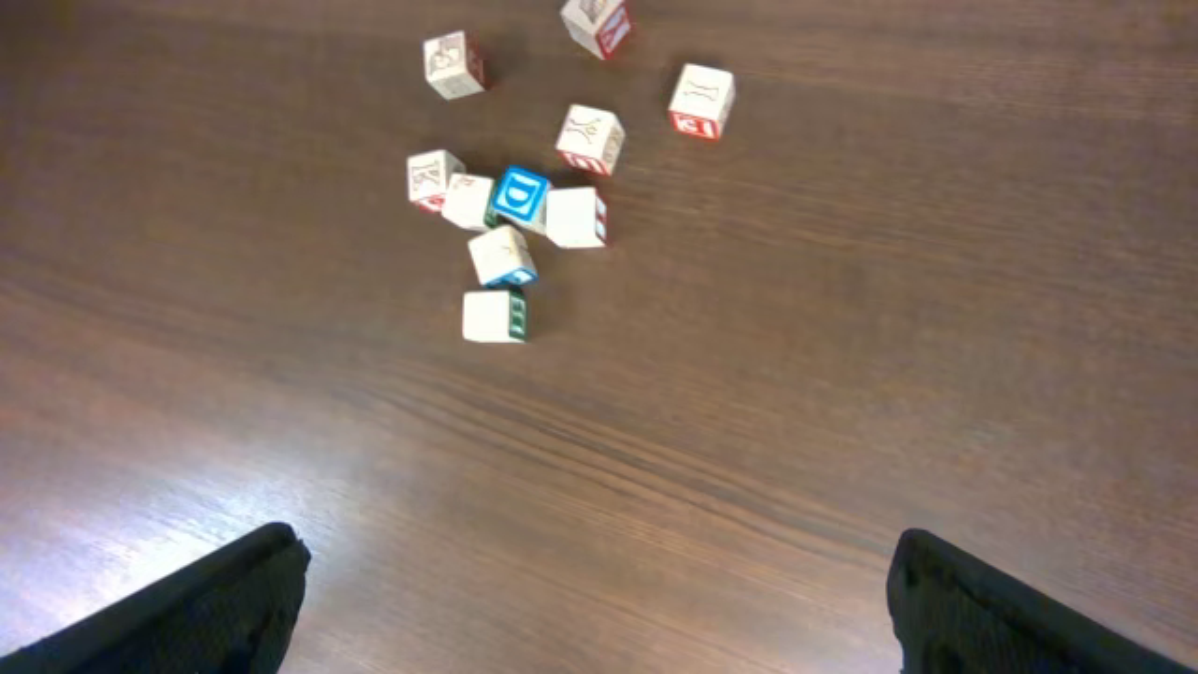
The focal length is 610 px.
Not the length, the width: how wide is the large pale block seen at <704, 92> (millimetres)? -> Maybe 34 mm.
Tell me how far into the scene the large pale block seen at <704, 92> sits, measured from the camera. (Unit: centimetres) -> The camera is 36.2 cm from the large pale block seen at <704, 92>.
